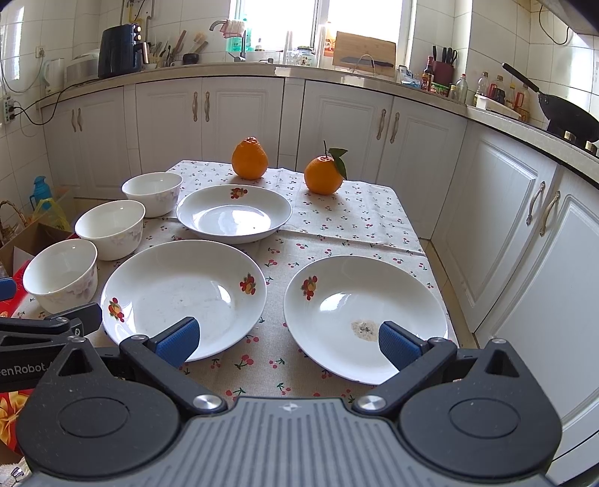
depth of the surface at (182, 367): 23.2 cm
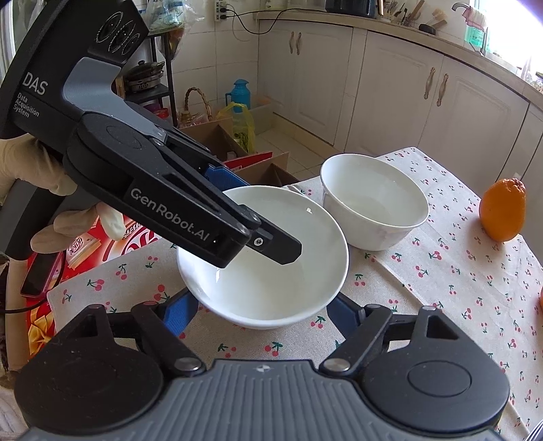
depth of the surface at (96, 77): 9.6 cm
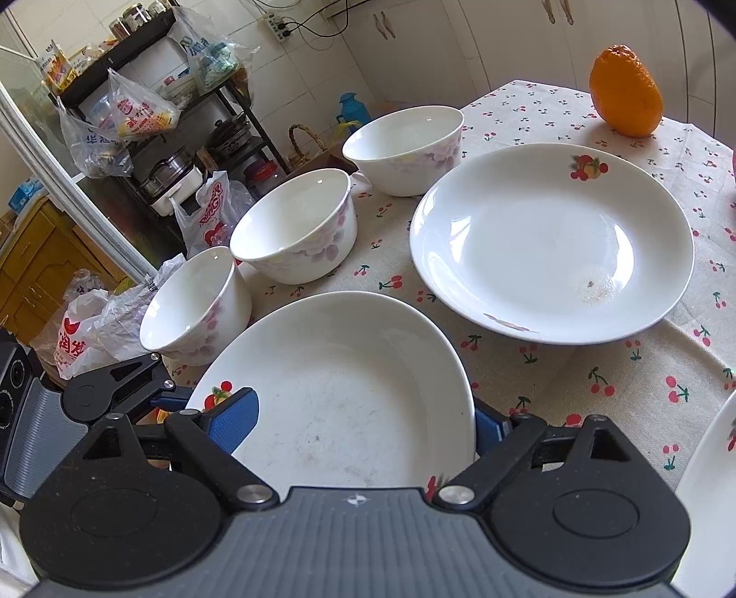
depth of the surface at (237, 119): 124.7 cm
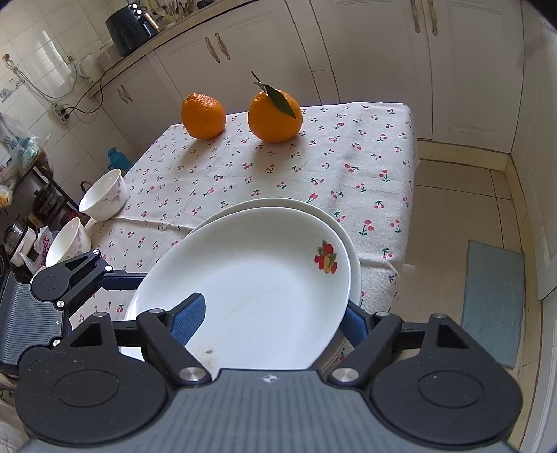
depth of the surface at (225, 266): 18.6 cm
